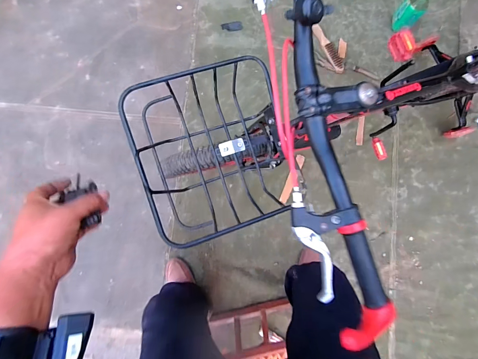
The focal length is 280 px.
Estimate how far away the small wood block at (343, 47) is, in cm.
119.6
